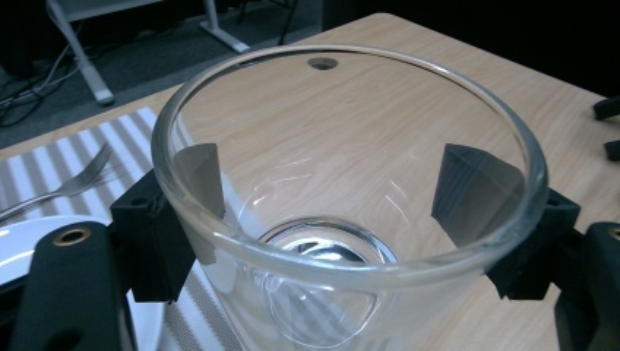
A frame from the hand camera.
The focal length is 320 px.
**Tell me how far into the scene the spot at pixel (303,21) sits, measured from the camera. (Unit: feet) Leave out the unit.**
7.2

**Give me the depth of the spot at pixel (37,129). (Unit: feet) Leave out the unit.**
4.7

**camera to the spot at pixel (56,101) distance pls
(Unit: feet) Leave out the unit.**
5.1

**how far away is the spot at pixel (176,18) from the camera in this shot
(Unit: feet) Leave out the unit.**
6.9

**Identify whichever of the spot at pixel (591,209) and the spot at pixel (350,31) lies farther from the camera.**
spot at pixel (350,31)

